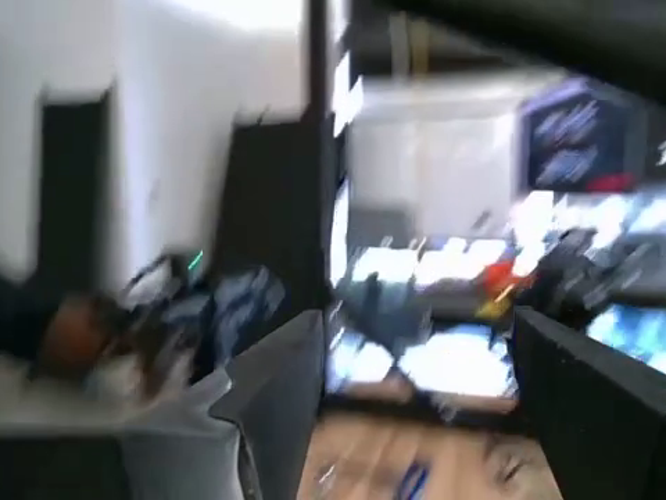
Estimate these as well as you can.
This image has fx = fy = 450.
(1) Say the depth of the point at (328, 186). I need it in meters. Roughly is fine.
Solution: 0.76 m
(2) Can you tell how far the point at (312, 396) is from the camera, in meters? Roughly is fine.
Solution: 0.09 m
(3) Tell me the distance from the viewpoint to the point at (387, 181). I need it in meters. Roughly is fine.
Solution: 3.00 m
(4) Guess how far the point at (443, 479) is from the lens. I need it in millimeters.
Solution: 575 mm
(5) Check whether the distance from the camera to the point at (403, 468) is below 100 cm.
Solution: yes
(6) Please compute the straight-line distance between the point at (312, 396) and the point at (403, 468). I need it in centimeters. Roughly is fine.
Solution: 59 cm
